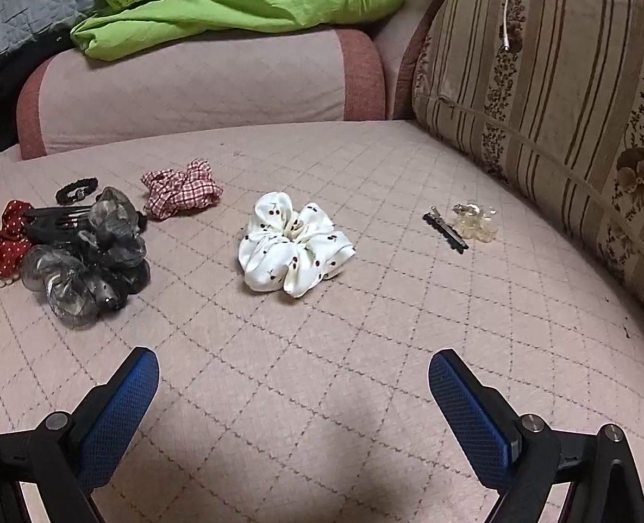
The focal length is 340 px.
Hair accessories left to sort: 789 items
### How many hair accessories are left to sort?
789 items

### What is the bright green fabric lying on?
The cushioned armrest at the back

### So how far away from us is the black hair clip at pixel (446, 233) in this picture? I need it in m. Digits only.
0.304

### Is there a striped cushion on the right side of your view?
Yes, a striped cushion with a floral pattern is on the right.

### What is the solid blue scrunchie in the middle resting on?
The middle scrunchie is white with dark spots, not blue; it's on the quilted cover

